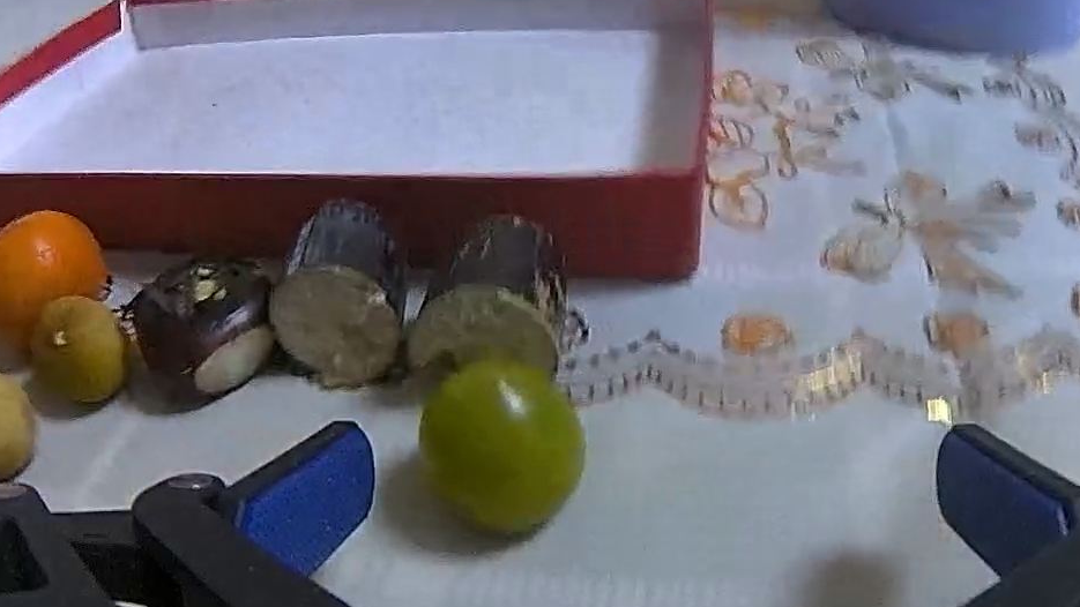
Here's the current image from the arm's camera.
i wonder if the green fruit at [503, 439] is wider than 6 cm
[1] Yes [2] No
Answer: 2
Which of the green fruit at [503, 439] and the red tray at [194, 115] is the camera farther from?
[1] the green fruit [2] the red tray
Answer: 2
